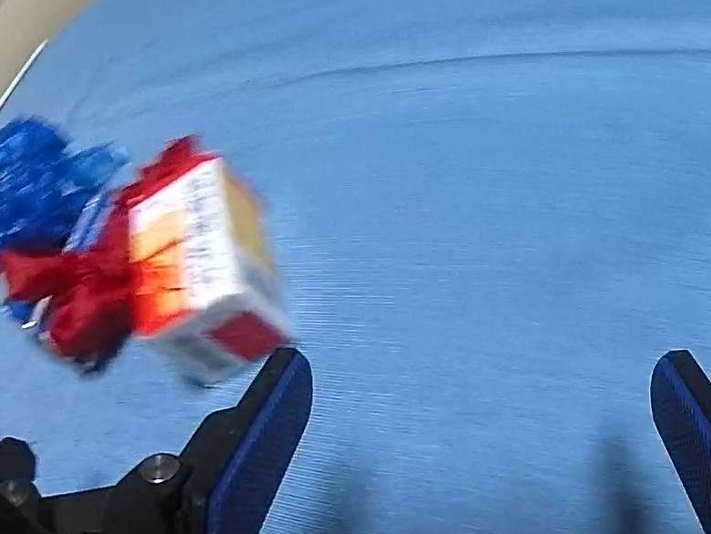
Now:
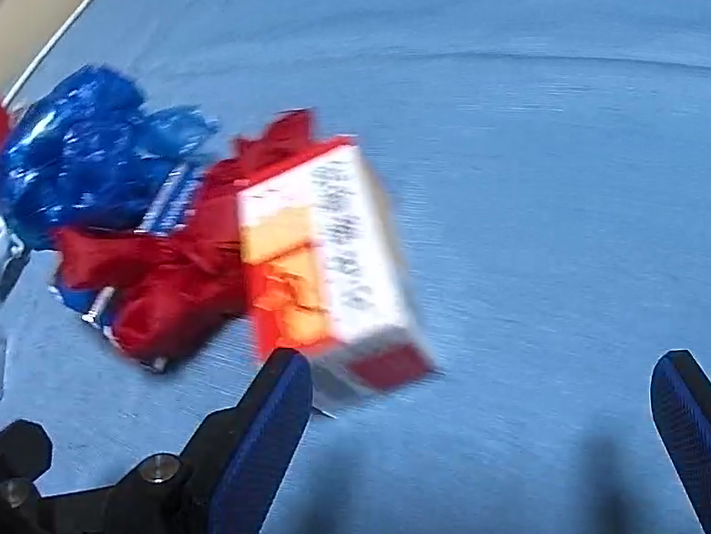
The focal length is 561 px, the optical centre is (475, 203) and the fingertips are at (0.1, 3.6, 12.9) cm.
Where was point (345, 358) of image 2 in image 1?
[199, 326]
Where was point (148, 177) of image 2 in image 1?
[72, 206]
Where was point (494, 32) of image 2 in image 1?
[357, 50]
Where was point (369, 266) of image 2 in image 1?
[218, 250]
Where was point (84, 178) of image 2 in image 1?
[17, 209]
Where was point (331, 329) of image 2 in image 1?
[186, 303]
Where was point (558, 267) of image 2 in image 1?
[393, 245]
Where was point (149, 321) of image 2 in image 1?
[73, 321]
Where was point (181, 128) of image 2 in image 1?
[98, 163]
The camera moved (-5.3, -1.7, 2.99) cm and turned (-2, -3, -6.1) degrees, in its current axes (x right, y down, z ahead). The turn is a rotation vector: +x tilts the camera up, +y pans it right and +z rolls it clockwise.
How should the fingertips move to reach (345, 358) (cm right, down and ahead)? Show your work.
Same point in image 1: (199, 326)
Lens distortion: too large to triangulate
Estimated depth ≈ 15.5 cm
Right of the camera ≈ -3.8 cm
Down from the camera ≈ 4.5 cm
Offset = (right, down, depth) − fingertips = (-3.8, 4.5, 15.5) − (0.1, 3.6, 12.9) = (-3.9, 0.9, 2.6) cm
Between the fingers? no
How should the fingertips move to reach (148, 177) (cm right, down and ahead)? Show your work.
Same point in image 1: (72, 206)
Lens distortion: too large to triangulate
Estimated depth ≈ 21.1 cm
Right of the camera ≈ -14.0 cm
Down from the camera ≈ -1.1 cm
Offset = (right, down, depth) − fingertips = (-14.0, -1.1, 21.1) − (0.1, 3.6, 12.9) = (-14.1, -4.7, 8.2) cm
Between the fingers? no
